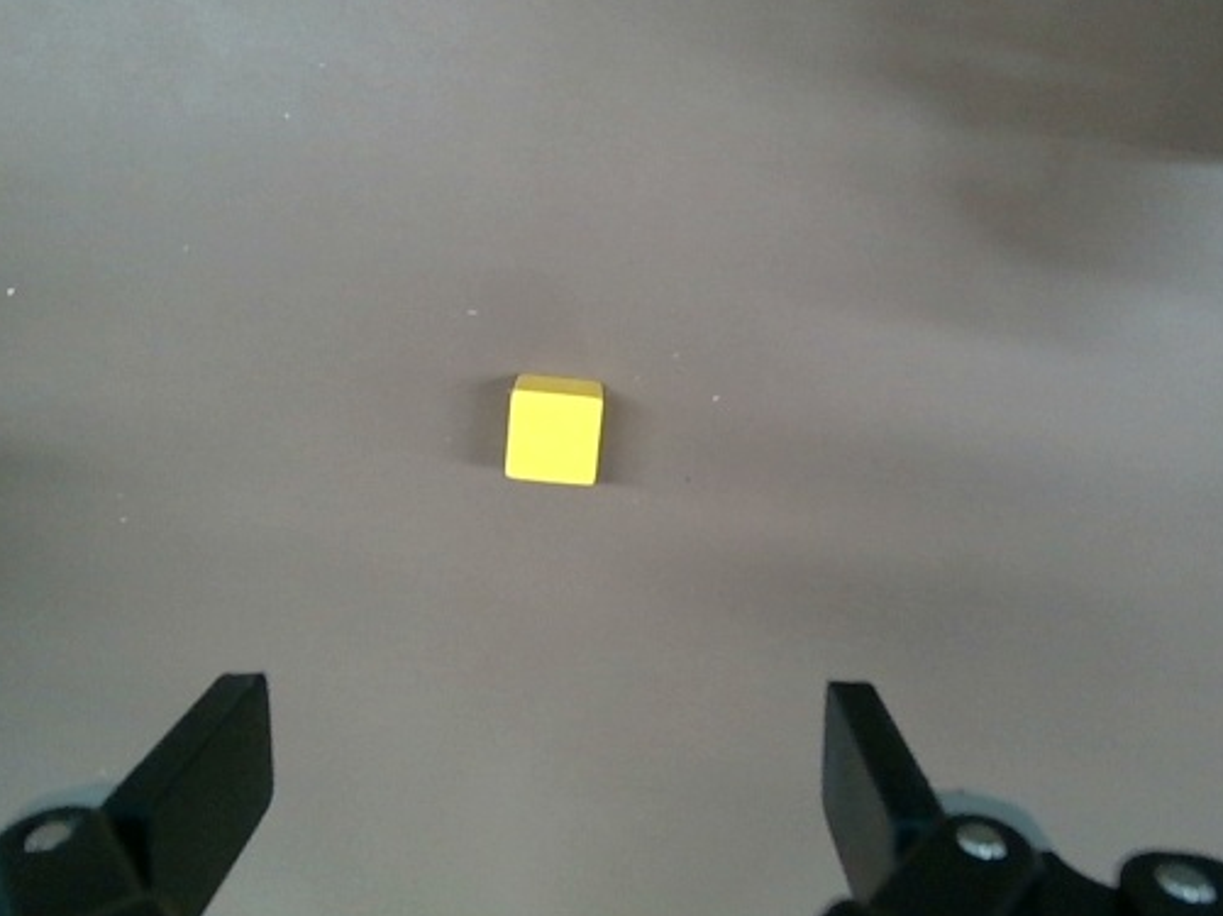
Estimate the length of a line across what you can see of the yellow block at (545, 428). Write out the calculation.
Physical size ~ 4.9 cm
Edge pixels: (508, 425), (598, 434)
Apparent size = sqrt((598 - 508)**2 + (434 - 425)**2) = 90 px
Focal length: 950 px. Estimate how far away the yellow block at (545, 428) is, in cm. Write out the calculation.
Distance from the camera = focal length * physical size / apparent size = 950 * 4.9 / 90 = 51.7 cm
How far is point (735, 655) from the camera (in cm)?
59.4
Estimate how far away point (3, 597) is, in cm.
57.6
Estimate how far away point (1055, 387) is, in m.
0.57
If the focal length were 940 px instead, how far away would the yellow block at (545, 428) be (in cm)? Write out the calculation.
Distance from the camera = focal length * physical size / apparent size = 940 * 4.9 / 90 = 51.2 cm
